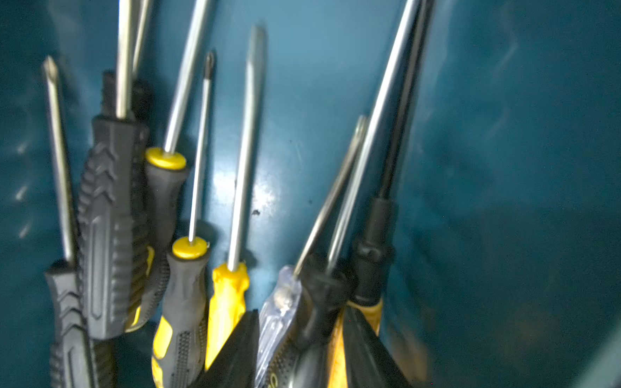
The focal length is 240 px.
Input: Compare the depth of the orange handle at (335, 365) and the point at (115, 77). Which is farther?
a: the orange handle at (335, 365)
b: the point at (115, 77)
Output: a
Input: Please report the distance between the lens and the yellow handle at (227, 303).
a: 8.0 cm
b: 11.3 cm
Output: b
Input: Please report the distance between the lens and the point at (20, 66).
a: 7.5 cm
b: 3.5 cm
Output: a
